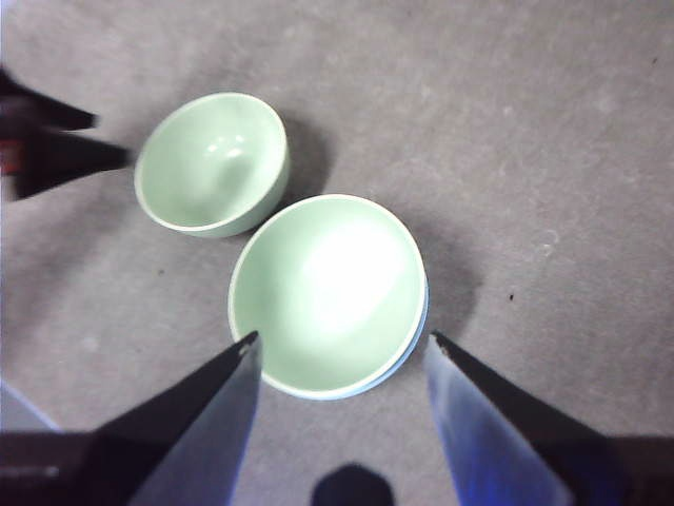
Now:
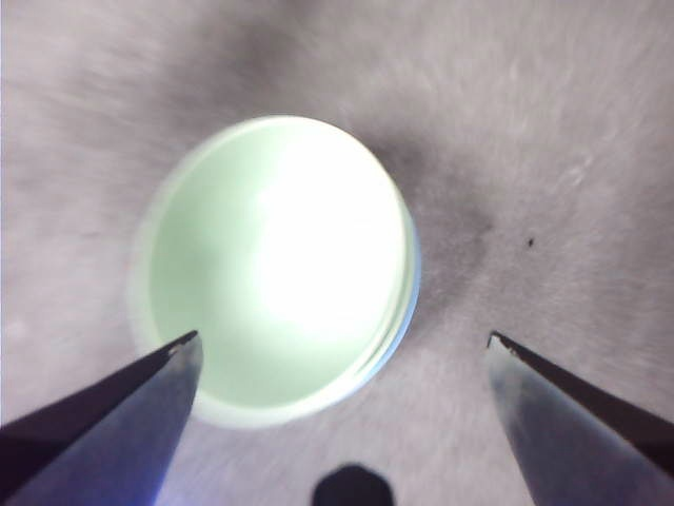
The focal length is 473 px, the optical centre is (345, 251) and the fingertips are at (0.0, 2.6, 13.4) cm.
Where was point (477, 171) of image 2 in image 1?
[472, 241]
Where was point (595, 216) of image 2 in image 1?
[560, 280]
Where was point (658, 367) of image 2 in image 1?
[604, 395]
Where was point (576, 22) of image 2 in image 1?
[551, 136]
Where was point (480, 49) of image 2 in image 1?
[477, 151]
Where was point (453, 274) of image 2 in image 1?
[451, 317]
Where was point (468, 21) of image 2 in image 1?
[468, 130]
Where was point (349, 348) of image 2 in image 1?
[369, 362]
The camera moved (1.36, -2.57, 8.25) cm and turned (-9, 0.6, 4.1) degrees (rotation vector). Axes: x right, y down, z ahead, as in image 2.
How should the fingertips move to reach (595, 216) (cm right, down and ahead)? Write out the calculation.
Same point in image 1: (560, 280)
Lens distortion: small
With the camera's turn undone = (560, 280) rotated by (9, -0.6, -4.1) degrees = (554, 190)
Parallax in x = 554 - 595 = -41 px
Pixels from centre = 554 - 345 = 209 px
Depth = (focal length * move right - pixels from centre * move ahead) / parallax = (473 * 1.36 - 209 * 8.25) / (-41) = (643.28 - 1724.25) / (-41) = -1080.97 / (-41) = 26.4 cm
Right of the camera = (x - centre x) * depth / focal length = (595 - 345) * 26.4 / 473 = 14.0 cm
Down from the camera = (y - centre y) * depth / focal length = (216 - 251) * 26.4 / 473 = -2.0 cm
From the fingertips = (right, down, depth) - fingertips = (14.0, -2.0, 26.4) - (0.0, 2.6, 13.4) = (14.0, -4.6, 13.0) cm
Would the fingertips close on that exact spot? no
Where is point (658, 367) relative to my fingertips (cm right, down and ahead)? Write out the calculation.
Same point in image 1: (604, 395)
Lens distortion: small
With the camera's turn undone = (604, 395) rotated by (9, -0.6, -4.1) degrees = (596, 299)
Parallax in y = 299 - 367 = -68 px
Pixels from centre = 299 - 251 = 48 px
Depth = (focal length * move down - pixels from centre * move ahead) / parallax = (473 * (-2.57) - 48 * 8.25) / (-68) = (-1215.61 - 396) / (-68) = -1611.61 / (-68) = 23.7 cm
Right of the camera ≈ 15.5 cm
Down from the camera ≈ 5.8 cm
From the fingertips = (right, down, depth) - fingertips = (15.5, 5.8, 23.7) - (0.0, 2.6, 13.4) = (15.5, 3.2, 10.3) cm
Would the fingertips close on that exact spot? no
